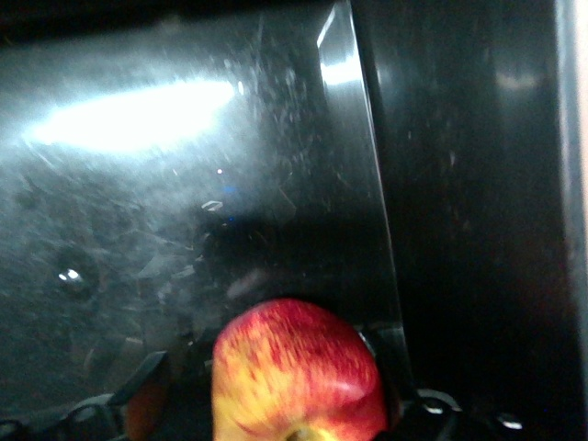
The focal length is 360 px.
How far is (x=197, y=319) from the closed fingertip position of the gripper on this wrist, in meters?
0.043

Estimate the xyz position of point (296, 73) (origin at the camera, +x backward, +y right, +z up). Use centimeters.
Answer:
(-16.3, 0.0, 7.0)

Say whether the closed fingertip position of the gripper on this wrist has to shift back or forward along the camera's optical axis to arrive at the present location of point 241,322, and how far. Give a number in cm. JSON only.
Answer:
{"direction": "back", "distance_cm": 2.7}

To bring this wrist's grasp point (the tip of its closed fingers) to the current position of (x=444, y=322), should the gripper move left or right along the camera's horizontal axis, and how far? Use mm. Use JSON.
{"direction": "right", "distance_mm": 73}

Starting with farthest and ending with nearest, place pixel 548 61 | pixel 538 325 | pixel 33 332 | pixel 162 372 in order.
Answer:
pixel 33 332
pixel 162 372
pixel 538 325
pixel 548 61

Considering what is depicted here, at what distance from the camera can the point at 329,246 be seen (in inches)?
7.02

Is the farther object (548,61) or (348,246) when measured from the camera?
(348,246)

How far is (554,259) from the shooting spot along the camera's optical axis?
0.299ft

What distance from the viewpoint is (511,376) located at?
0.119 meters

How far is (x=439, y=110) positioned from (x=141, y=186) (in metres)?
0.128

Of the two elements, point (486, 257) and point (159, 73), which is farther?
point (159, 73)

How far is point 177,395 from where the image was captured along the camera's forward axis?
0.586 feet

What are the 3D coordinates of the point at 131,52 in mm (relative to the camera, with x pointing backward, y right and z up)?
(-152, -71, 74)

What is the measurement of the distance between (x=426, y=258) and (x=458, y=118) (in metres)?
0.063

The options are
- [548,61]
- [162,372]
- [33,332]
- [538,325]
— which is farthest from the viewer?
[33,332]

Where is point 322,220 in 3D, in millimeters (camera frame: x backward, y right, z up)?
(-176, 12, 2)

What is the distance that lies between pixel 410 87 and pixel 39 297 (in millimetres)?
184

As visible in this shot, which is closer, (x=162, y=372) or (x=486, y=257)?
(x=486, y=257)

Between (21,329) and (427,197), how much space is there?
190 mm

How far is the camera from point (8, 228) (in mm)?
156

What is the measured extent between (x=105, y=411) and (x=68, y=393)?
87 millimetres

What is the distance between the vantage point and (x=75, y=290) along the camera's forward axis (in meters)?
0.164

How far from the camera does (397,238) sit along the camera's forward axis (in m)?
0.175

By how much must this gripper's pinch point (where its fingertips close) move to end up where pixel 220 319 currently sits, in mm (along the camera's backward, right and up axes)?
(-11, -27, 15)

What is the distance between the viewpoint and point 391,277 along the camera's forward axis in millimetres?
185

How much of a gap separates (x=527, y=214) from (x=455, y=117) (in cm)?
3.9

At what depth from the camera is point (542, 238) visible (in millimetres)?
93
